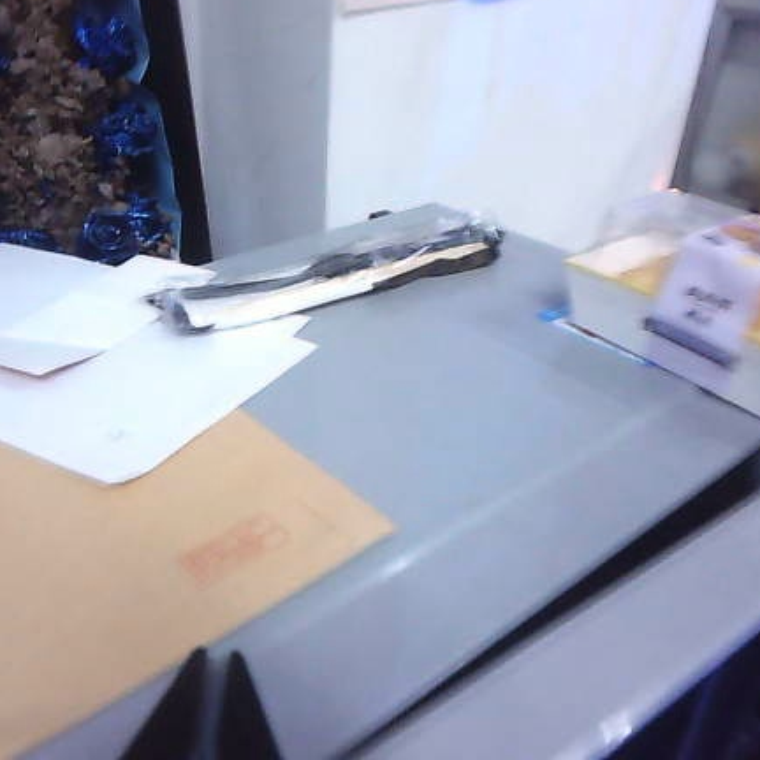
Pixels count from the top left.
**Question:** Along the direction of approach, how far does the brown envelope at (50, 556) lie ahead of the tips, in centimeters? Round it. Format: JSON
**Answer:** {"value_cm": 13}

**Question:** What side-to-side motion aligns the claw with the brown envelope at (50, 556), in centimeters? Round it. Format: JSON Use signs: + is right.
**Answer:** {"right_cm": -7}

